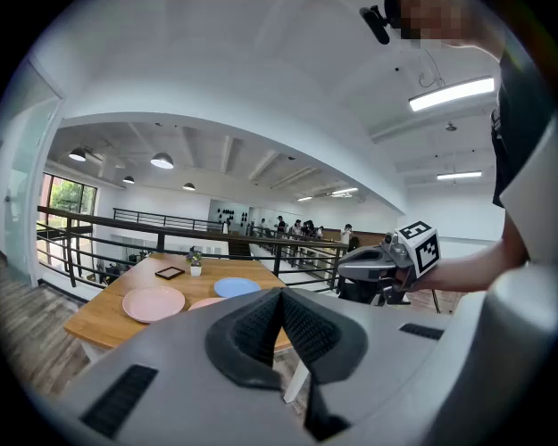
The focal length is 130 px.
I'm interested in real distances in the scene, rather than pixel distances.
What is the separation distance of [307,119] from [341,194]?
395.8cm

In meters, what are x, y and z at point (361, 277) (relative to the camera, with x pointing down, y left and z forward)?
(0.096, -0.143, 0.203)

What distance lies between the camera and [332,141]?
6.311 feet

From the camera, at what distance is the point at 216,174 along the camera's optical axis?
17.474 ft

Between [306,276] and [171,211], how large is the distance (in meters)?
5.785

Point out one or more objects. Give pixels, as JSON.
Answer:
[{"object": "railing", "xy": [70, 251]}]

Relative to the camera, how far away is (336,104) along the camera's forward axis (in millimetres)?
1930

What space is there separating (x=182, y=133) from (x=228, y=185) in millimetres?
2884

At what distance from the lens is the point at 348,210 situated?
5.483 m

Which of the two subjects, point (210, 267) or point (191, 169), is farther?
point (191, 169)

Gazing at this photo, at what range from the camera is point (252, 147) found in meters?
3.967

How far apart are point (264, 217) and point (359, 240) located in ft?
13.744

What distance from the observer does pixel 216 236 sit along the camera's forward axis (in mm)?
1247

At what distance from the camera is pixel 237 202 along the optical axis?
579.3 cm

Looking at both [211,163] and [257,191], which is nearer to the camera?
[211,163]

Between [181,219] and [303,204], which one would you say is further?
[303,204]

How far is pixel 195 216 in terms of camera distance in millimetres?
5302

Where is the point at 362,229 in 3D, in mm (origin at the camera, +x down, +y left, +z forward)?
(271, -3394, 4994)
